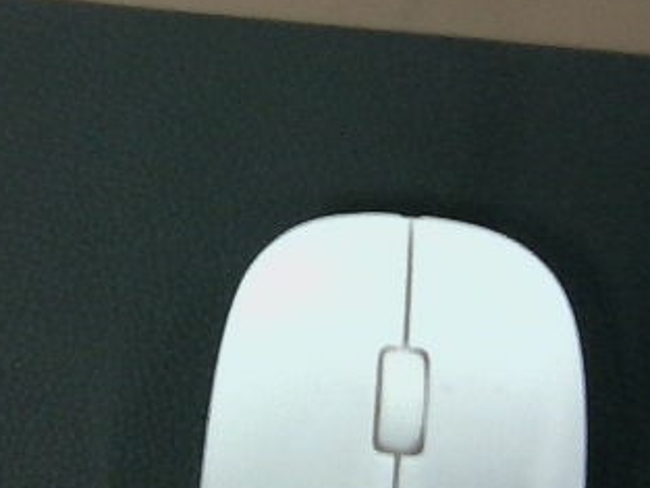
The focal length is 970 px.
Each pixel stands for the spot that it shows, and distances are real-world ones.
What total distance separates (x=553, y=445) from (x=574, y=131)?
5.3 centimetres

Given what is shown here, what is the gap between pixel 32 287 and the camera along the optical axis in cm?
16.6

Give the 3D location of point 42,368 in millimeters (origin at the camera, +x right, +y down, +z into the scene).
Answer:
(-49, 21, 167)

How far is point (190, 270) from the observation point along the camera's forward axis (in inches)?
6.51

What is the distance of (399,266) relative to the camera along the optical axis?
0.483ft

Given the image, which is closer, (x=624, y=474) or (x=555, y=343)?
(x=555, y=343)

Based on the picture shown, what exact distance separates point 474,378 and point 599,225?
0.128 feet

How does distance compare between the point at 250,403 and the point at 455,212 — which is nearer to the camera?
the point at 250,403

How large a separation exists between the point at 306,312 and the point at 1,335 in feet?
0.189

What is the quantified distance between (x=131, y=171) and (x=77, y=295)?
0.023 meters

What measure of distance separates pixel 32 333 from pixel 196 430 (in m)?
0.033

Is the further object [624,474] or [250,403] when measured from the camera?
[624,474]

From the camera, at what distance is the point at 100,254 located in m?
0.165

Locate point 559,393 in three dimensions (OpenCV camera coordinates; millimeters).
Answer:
(35, 22, 146)

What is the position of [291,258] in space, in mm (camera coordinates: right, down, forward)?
(-5, 2, 146)

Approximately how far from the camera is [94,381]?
6.57 inches

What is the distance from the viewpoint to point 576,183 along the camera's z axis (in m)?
0.164

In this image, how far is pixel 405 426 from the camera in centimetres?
14.4

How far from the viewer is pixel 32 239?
165 millimetres

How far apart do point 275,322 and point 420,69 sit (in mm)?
51

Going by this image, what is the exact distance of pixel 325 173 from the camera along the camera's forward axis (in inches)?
6.46
